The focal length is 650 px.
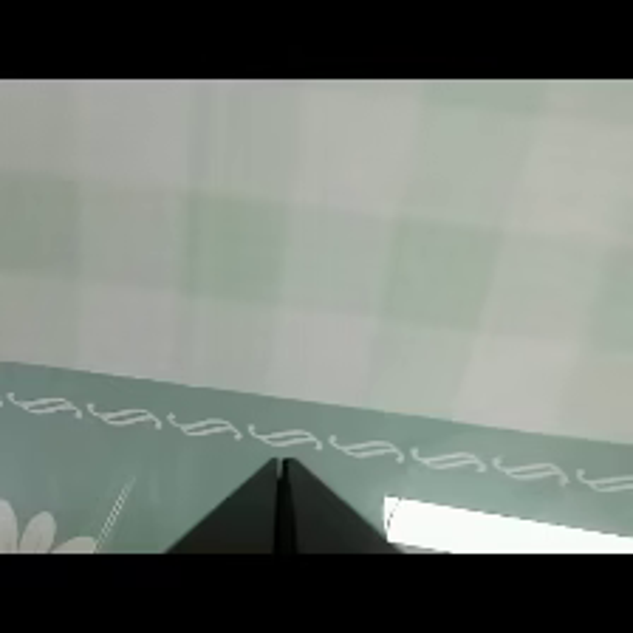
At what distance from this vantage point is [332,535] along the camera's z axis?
0.455 feet

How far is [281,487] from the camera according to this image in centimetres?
17.2

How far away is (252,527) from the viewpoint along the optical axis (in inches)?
5.65

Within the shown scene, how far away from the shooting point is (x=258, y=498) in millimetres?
161

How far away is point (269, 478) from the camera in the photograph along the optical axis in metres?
0.176

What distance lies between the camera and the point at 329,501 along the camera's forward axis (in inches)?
6.26

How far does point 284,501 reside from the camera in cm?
17.2

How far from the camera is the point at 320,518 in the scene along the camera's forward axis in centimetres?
14.9
